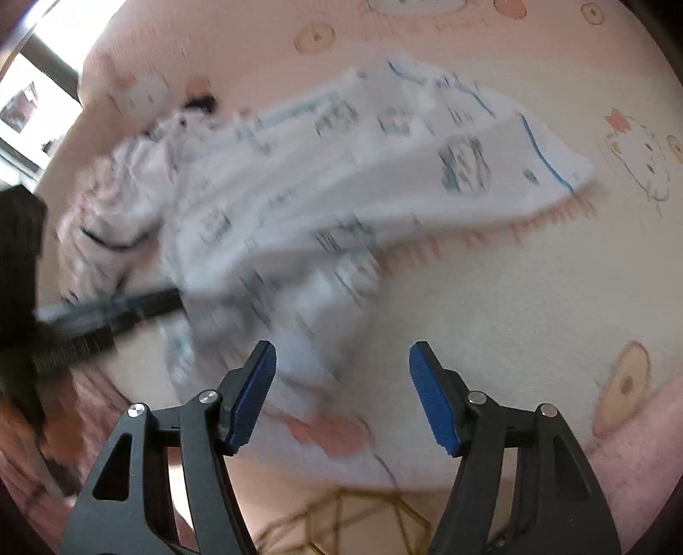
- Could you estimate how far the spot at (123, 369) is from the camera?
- The camera is 0.258 m from the spot at (123, 369).
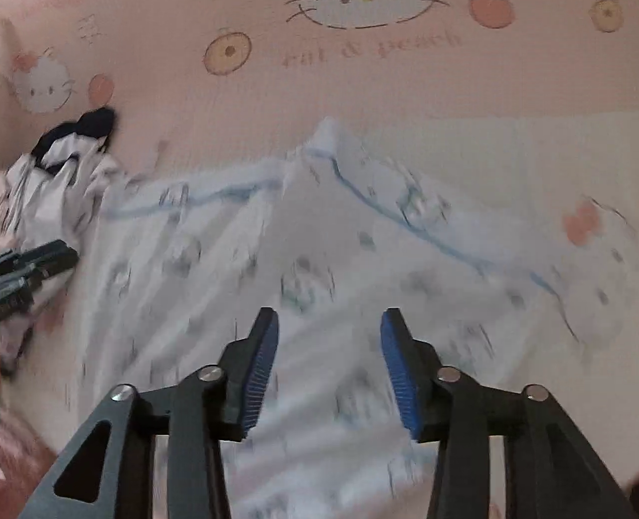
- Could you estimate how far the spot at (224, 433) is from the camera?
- The camera is 0.067 m from the spot at (224, 433).
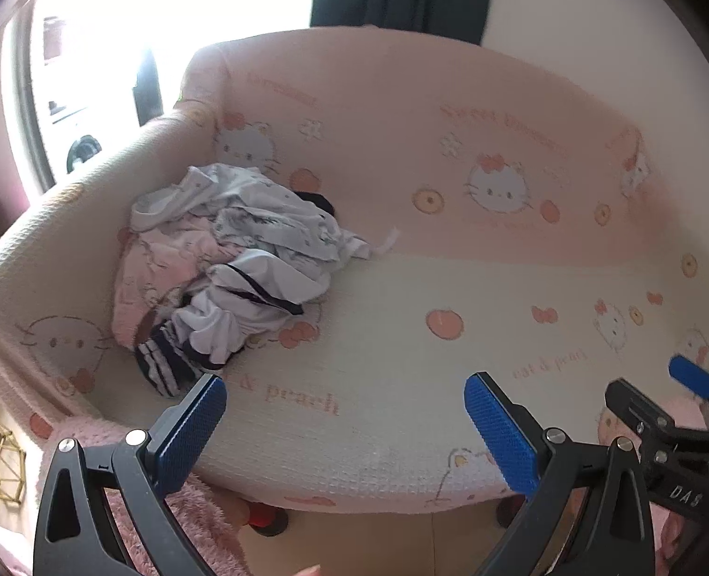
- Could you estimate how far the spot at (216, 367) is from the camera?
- The camera is 0.300 m from the spot at (216, 367).
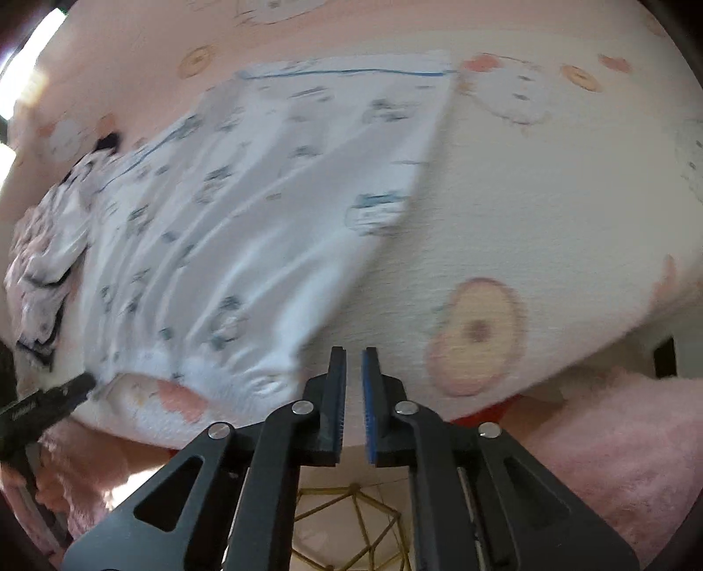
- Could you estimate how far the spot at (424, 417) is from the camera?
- The camera is 0.067 m from the spot at (424, 417).
